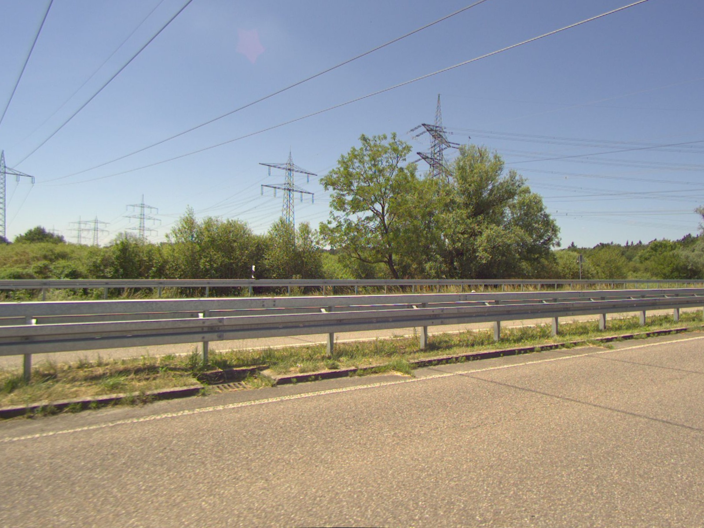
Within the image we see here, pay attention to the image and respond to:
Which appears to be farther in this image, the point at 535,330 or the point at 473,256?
the point at 473,256

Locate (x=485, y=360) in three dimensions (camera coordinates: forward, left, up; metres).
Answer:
(7.02, -2.15, -1.50)

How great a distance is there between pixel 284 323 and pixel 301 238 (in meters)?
23.8

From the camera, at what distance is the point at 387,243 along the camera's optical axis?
36.1m

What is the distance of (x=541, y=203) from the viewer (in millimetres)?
41284

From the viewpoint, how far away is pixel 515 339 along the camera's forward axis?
876cm

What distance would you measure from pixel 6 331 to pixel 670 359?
9.48 metres

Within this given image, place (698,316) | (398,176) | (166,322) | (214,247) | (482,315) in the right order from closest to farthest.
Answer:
1. (166,322)
2. (482,315)
3. (698,316)
4. (214,247)
5. (398,176)

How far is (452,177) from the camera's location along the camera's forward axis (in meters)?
40.9

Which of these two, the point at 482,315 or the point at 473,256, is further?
the point at 473,256

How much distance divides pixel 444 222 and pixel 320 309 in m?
31.6

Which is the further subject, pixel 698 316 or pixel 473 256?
pixel 473 256

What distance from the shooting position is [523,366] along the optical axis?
6.63m

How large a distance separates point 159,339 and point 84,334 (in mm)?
811

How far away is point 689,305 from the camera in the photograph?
1583cm

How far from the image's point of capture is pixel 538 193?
41.7 metres

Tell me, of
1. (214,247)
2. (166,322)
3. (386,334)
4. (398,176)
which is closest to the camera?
(166,322)

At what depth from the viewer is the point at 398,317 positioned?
24.5 ft

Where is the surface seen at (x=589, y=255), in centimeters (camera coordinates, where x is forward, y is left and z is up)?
(5519, -2996, 100)

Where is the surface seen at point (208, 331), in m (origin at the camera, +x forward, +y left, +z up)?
(5.76, 1.92, -0.87)

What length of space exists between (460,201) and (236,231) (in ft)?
72.6

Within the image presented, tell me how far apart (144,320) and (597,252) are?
60708 millimetres

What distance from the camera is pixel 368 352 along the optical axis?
7.08 metres
